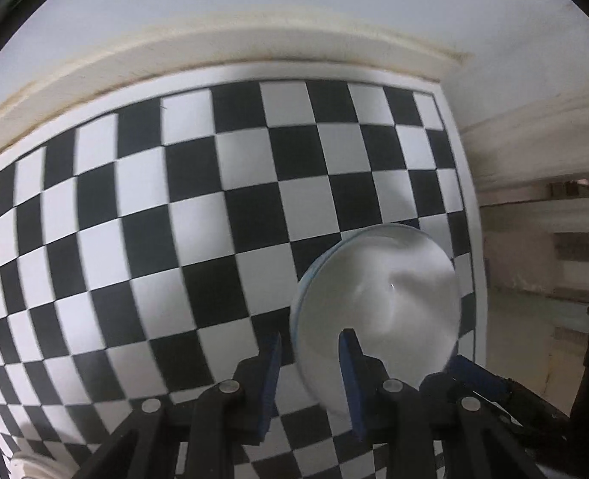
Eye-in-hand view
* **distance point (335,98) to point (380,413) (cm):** 27.1
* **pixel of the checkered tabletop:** (143,216)
